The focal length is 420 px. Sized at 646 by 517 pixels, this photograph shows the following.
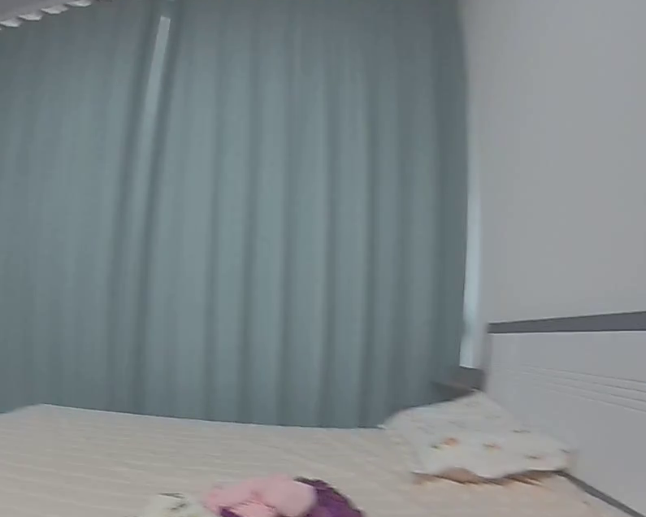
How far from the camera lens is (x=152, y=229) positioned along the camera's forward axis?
6.763 ft

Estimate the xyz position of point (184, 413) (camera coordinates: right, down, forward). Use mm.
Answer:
(-674, 739, 1881)

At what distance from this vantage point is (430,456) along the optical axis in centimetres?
101.0

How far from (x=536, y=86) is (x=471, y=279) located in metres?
0.90

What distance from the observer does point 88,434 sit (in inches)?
46.62

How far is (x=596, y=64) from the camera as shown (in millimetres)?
1086

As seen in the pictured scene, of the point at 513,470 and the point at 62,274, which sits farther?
the point at 62,274

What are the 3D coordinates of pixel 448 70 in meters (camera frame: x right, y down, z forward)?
(0.685, -1.029, 2.254)

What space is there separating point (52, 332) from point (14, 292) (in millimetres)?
355

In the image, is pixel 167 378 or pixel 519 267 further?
pixel 167 378

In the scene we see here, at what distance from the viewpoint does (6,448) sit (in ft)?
3.03

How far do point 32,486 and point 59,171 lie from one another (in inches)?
75.84

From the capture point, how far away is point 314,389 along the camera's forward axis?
1.93 metres

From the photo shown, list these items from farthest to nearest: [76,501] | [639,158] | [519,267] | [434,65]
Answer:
[434,65] → [519,267] → [639,158] → [76,501]

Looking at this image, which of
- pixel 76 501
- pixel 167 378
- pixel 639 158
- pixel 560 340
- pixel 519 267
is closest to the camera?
pixel 76 501

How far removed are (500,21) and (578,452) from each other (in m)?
1.75

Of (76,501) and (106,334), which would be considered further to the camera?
(106,334)

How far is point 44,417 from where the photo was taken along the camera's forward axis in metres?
1.34

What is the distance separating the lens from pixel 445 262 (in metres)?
2.08

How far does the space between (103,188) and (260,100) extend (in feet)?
3.10

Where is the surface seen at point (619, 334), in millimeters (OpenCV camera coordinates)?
(710, 146, 896)

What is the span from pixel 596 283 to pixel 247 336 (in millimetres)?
1465

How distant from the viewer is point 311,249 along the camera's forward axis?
2.05 metres
